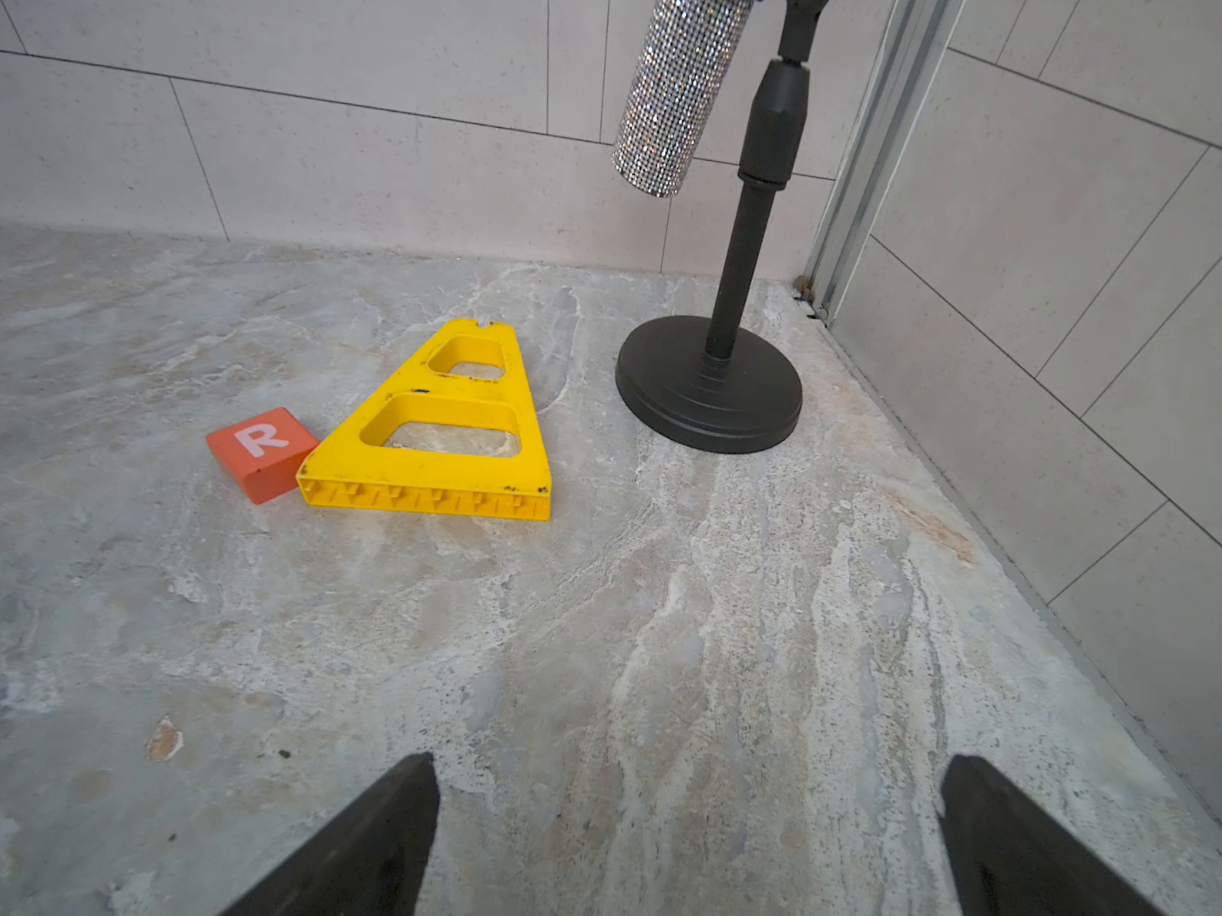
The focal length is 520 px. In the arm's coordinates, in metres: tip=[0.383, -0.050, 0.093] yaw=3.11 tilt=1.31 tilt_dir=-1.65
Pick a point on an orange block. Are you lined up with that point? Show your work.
Orange block: at (262, 449)
Going straight down, the gripper lands at: (638, 904)
Offset right in the image ≈ -0.170 m
Offset up in the image ≈ 0.130 m
Image right, in the arm's axes = (cos(yaw), sin(yaw)) = (cos(3.11), sin(3.11)) = (-1.000, 0.032)
Image up, in the arm's axes = (-sin(yaw), cos(yaw)) = (-0.032, -1.000)
Move = offset right × image right + offset up × image up = -0.170 × (-1.000, 0.032) + 0.130 × (-0.032, -1.000) = (0.166, -0.135) m
New position = tip + move = (0.383, -0.050) + (0.166, -0.135) = (0.549, -0.185) m
Length of the move = √(0.166² + (-0.135)²) = 0.214 m
Lined up (within 0.02 m)? 0.214 ≥ 0.02, so no
